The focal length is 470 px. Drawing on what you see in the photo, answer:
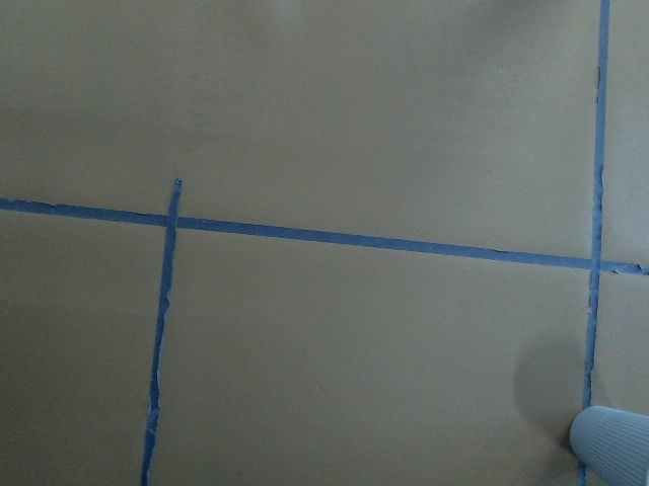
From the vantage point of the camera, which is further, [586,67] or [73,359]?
[586,67]

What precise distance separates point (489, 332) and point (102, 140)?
389 mm

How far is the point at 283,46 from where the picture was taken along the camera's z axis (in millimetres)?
432

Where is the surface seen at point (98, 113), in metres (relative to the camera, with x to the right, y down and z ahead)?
(-0.197, -0.115, 0.411)

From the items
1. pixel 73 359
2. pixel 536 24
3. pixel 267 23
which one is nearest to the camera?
pixel 73 359

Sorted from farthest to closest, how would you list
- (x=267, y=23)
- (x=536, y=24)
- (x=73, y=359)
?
(x=536, y=24) > (x=267, y=23) > (x=73, y=359)

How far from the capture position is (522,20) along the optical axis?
1.511ft

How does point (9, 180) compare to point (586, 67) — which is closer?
point (9, 180)

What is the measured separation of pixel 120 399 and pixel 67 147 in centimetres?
22.2

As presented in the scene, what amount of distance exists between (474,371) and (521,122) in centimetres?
24.3

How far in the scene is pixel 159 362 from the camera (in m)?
0.406

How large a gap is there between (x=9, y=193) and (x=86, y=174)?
6.5 cm

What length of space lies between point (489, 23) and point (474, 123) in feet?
0.328

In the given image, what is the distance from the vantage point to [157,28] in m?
0.420

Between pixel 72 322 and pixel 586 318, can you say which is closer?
pixel 72 322

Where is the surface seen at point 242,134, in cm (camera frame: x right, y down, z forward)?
(-7.4, -10.1, 42.4)

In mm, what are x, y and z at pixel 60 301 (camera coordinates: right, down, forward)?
(-225, 47, 400)

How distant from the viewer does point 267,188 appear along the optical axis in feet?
1.393

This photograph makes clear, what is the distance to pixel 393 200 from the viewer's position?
438 mm

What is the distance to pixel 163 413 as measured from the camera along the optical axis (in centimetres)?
40.5

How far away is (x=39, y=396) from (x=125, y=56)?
30.2cm

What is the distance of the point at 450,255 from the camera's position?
0.442m

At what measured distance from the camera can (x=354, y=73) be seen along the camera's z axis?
439 mm
